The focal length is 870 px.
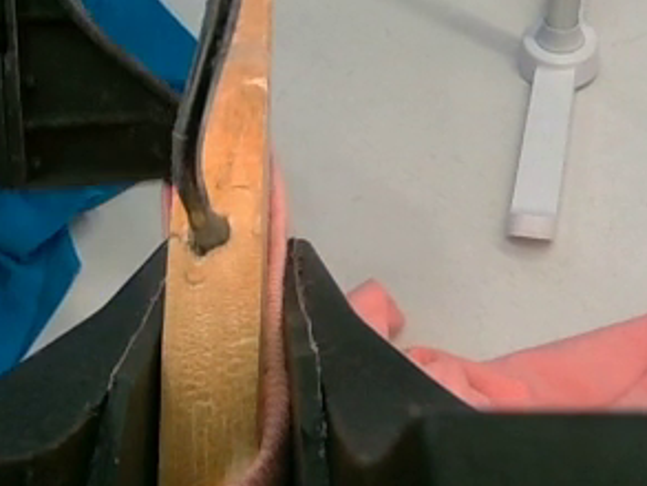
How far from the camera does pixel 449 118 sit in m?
0.652

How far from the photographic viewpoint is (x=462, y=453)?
0.035m

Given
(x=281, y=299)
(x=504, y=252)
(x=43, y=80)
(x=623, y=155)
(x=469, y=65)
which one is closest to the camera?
(x=281, y=299)

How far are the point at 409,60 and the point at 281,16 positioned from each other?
124 millimetres

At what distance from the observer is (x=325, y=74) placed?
0.688 m

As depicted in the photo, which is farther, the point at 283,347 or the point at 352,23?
the point at 352,23

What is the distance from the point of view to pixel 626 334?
52.5 centimetres

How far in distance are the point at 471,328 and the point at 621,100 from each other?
23.4 cm

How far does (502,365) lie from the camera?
1.679ft

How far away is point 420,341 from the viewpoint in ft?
1.776

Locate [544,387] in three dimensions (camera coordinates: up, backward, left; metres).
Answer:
(-0.081, -0.504, -0.124)

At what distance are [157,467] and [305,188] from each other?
0.526m

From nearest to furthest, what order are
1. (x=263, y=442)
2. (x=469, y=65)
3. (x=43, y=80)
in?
1. (x=263, y=442)
2. (x=43, y=80)
3. (x=469, y=65)

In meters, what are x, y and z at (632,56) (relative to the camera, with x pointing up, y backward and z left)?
(0.147, -0.681, -0.243)

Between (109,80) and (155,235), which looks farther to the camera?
(155,235)

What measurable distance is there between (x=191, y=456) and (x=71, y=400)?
0.020 metres

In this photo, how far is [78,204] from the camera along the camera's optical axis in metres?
0.581

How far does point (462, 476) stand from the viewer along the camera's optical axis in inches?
1.37

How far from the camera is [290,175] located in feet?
2.057

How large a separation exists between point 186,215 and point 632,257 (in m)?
0.504

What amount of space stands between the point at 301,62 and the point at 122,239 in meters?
0.214

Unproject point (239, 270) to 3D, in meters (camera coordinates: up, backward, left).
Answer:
(-0.003, -0.112, 0.011)

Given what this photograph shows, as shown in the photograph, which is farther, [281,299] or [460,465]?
[281,299]
